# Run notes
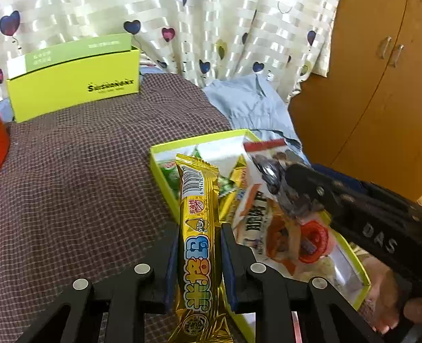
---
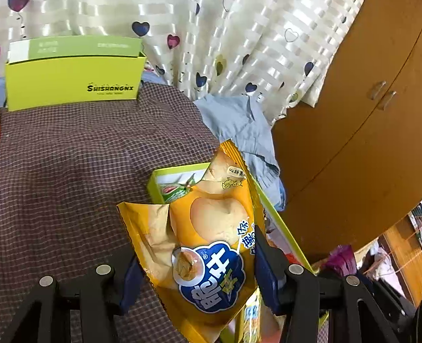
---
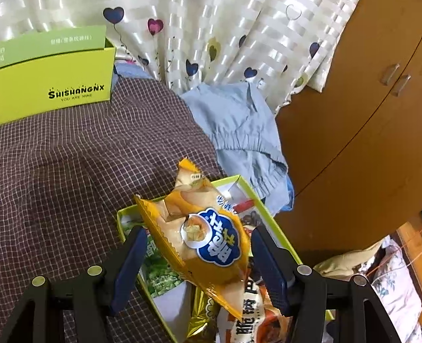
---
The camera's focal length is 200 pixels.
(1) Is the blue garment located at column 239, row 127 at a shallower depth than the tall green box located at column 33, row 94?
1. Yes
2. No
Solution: 2
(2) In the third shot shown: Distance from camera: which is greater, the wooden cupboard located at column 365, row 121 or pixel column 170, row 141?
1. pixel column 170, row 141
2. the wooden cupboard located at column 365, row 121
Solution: 2
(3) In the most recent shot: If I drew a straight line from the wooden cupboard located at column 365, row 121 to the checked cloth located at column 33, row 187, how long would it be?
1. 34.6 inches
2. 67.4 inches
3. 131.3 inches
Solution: 1
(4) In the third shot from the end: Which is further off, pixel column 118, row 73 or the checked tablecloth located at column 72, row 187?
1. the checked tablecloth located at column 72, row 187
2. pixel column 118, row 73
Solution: 2
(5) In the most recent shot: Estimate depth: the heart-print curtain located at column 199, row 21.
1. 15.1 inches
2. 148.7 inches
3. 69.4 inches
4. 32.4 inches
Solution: 1
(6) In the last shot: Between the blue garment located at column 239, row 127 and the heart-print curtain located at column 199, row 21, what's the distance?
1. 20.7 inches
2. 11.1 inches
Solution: 2
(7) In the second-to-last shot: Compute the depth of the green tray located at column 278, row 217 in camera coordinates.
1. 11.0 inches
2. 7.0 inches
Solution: 1
